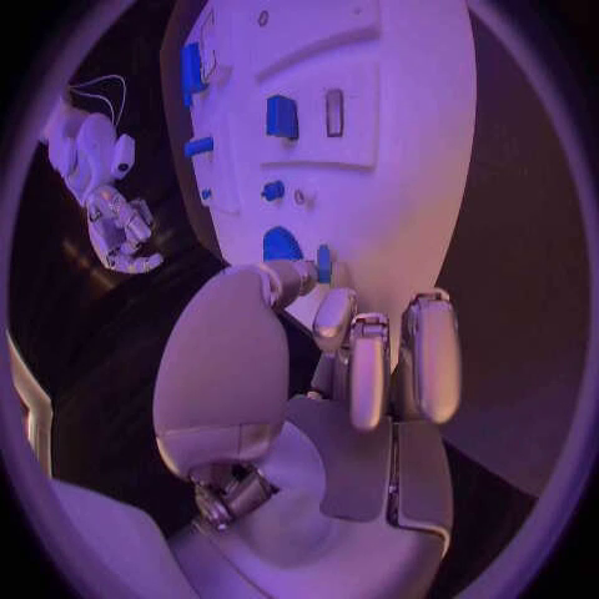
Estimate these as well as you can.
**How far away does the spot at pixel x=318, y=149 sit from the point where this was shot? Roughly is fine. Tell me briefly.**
Roughly 10 cm.

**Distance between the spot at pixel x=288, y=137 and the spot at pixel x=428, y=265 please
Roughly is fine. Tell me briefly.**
Roughly 12 cm in a straight line.

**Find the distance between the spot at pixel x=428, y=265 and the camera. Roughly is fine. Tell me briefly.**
The camera is 9 cm from the spot at pixel x=428, y=265.

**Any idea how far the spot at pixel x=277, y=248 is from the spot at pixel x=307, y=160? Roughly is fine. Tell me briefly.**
I'd say 8 cm.

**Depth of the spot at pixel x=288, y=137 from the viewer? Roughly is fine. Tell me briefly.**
The spot at pixel x=288, y=137 sits about 11 cm away.

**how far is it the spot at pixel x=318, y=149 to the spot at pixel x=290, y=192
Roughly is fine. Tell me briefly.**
About 5 cm, straight-line.

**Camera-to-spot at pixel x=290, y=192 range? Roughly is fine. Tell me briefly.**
I'd say 14 cm.

